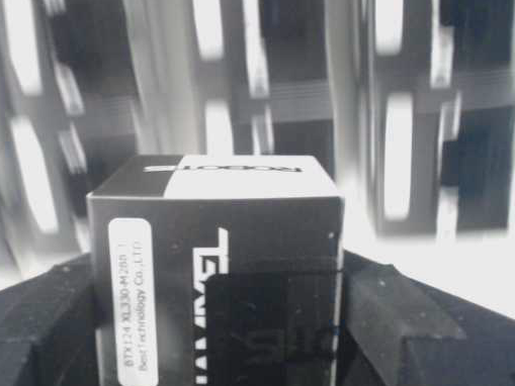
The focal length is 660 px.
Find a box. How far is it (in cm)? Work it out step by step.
Position in the image: (216, 249)
Edges: (95, 302), (338, 302)
Apparent size = 338 - 95 = 243 px
True size ≈ 4.7 cm
Distance = focal length · true size / apparent size = 660 · 4.7 / 243 = 12.8 cm
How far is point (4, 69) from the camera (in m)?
0.255
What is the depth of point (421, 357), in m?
0.087
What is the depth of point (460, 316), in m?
0.100
